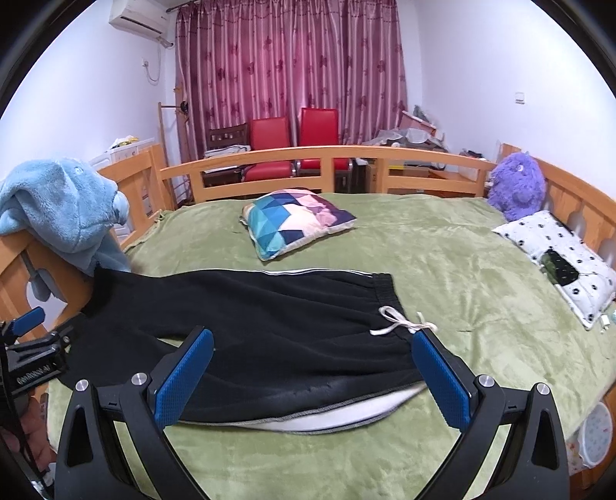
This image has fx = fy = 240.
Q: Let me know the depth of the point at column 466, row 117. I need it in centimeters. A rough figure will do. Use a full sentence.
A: In camera coordinates, the point at column 466, row 117 has a depth of 135 centimeters.
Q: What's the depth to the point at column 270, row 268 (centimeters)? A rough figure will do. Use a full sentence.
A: Seen from the camera, the point at column 270, row 268 lies at a depth of 69 centimeters.
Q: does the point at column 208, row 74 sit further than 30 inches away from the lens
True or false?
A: True
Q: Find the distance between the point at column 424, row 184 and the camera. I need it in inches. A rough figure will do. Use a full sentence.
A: The distance between the lens and the point at column 424, row 184 is 44 inches.
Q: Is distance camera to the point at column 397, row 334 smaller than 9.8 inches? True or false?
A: False
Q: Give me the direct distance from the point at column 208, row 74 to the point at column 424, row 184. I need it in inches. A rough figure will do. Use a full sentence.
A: The real-world distance between the point at column 208, row 74 and the point at column 424, row 184 is approximately 90 inches.
